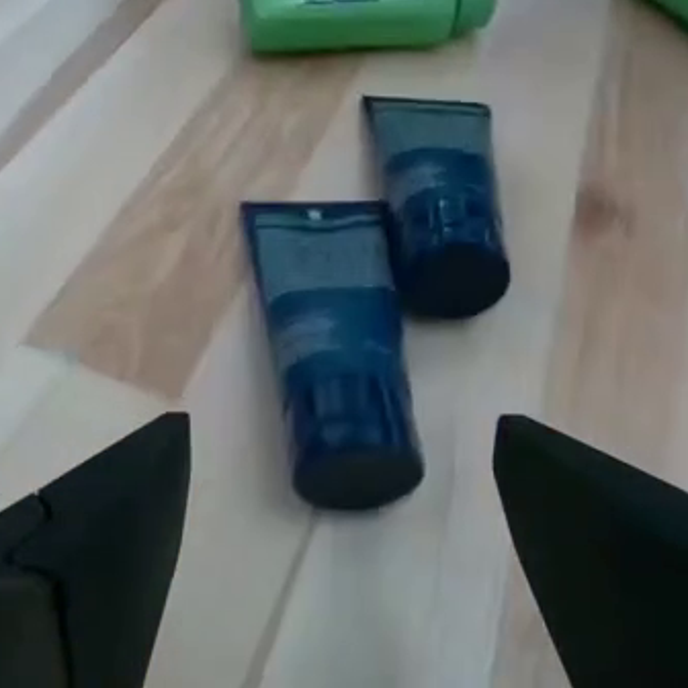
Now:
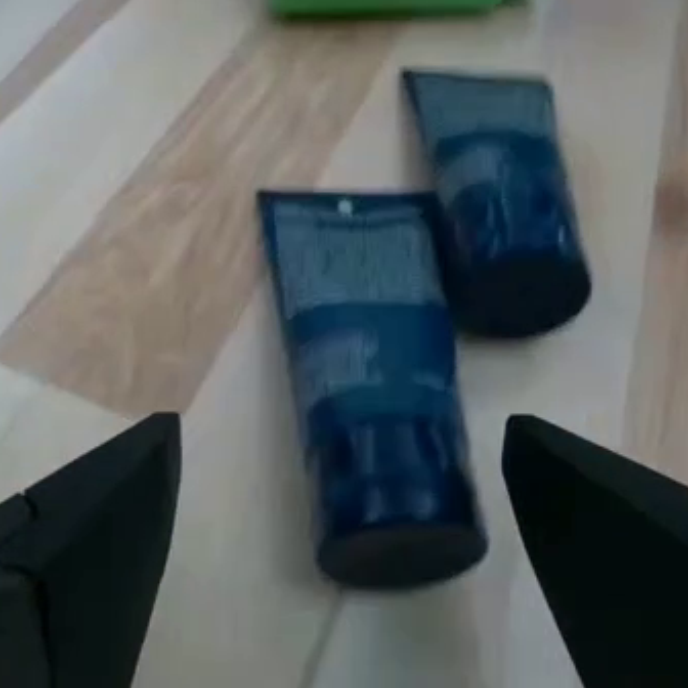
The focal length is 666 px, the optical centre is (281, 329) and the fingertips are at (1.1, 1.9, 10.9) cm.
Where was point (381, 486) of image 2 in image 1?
[339, 423]
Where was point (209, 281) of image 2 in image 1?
[203, 277]
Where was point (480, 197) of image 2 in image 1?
[422, 203]
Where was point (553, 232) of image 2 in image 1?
[481, 231]
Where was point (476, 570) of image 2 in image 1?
[416, 492]
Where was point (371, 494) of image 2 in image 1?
[332, 430]
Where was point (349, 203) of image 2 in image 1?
[317, 211]
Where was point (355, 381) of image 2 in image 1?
[321, 348]
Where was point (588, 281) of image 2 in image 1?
[508, 270]
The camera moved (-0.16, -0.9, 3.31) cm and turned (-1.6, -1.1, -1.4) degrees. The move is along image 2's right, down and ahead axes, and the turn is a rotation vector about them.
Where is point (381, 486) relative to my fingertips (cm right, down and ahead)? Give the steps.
Match in image 1: (339, 423)
Lens distortion: small
Corrected for the turn = (339, 423) rotated by (1.6, 1.1, 1.4) degrees = (350, 406)
Shift in y = 406 - 486 = -80 px
Pixels from centre = 406 - 329 = 77 px
Depth = (focal length * move down - pixels from centre * move ahead) / shift = (666 * (-0.9) - 77 * 3.31) / (-80) = (-599.4 - 254.87) / (-80) = -854.27 / (-80) = 10.7 cm
Right of the camera = (x - centre x) * depth / focal length = (381 - 281) * 10.7 / 666 = 1.6 cm
Down from the camera = (y - centre y) * depth / focal length = (486 - 329) * 10.7 / 666 = 2.5 cm
From the fingertips = (right, down, depth) - fingertips = (1.6, 2.5, 10.7) - (1.1, 1.9, 10.9) = (0.5, 0.6, -0.2) cm
Would closing now pinch that exact spot? yes
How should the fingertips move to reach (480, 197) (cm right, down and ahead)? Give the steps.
Match in image 1: (422, 203)
Lens distortion: small
Corrected for the turn = (422, 203) rotated by (1.6, 1.1, 1.4) degrees = (440, 187)
Shift in x = 440 - 480 = -40 px
Pixels from centre = 440 - 281 = 159 px
Depth = (focal length * move right - pixels from centre * move ahead) / shift = (666 * (-0.16) - 159 * 3.31) / (-40) = (-106.56 - 526.29) / (-40) = -632.85 / (-40) = 15.8 cm
Right of the camera = (x - centre x) * depth / focal length = (480 - 281) * 15.8 / 666 = 4.7 cm
Down from the camera = (y - centre y) * depth / focal length = (197 - 329) * 15.8 / 666 = -3.1 cm
From the fingertips = (right, down, depth) - fingertips = (4.7, -3.1, 15.8) - (1.1, 1.9, 10.9) = (3.6, -5.0, 4.9) cm
Would closing now pinch that exact spot? no
